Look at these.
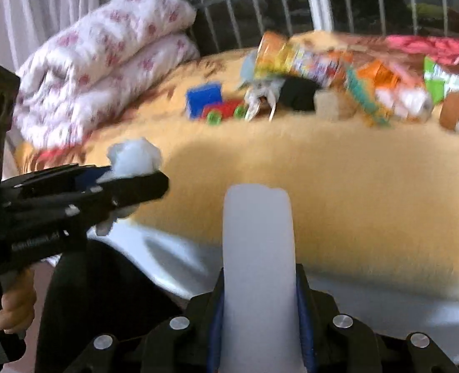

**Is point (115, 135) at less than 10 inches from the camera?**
no

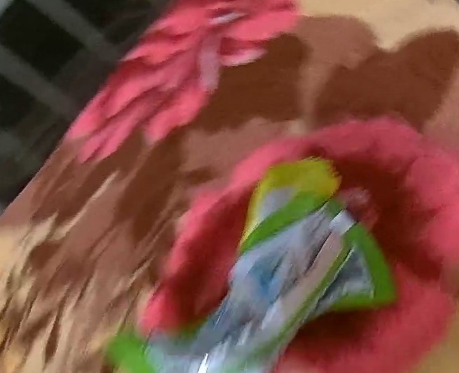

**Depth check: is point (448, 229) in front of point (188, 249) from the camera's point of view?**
yes

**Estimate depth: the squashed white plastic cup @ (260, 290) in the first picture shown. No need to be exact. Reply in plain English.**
The squashed white plastic cup @ (260, 290) in the first picture shown lies at roughly 4 inches from the camera.

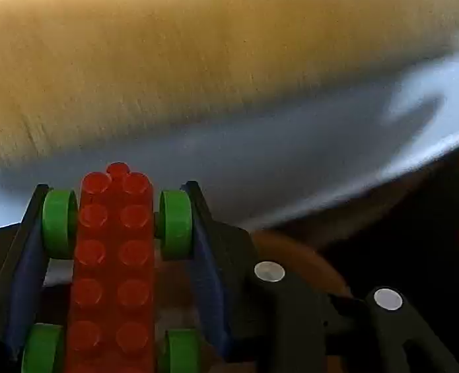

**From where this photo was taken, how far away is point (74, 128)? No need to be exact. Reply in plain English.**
The range from the camera to point (74, 128) is 5 inches.

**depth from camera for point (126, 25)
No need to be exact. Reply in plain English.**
Point (126, 25) has a depth from the camera of 5 inches.

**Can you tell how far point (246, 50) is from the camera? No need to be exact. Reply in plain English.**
The estimated depth of point (246, 50) from the camera is 5 inches.

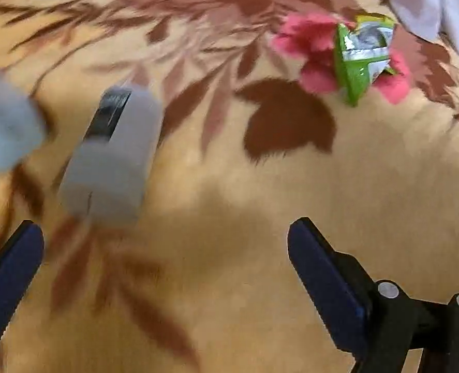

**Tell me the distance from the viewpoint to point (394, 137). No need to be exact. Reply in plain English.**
The range from the camera to point (394, 137) is 11 inches.

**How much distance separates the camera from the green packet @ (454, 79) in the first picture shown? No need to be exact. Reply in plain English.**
The green packet @ (454, 79) in the first picture shown has a depth from the camera of 9 inches.

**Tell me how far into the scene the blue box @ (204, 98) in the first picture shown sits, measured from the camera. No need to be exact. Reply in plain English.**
The range from the camera to the blue box @ (204, 98) in the first picture shown is 14 inches.

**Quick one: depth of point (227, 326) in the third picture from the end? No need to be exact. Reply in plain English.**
The camera's distance to point (227, 326) in the third picture from the end comes out to 6 inches.

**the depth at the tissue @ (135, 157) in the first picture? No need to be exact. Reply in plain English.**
In camera coordinates, the tissue @ (135, 157) in the first picture has a depth of 6 inches.

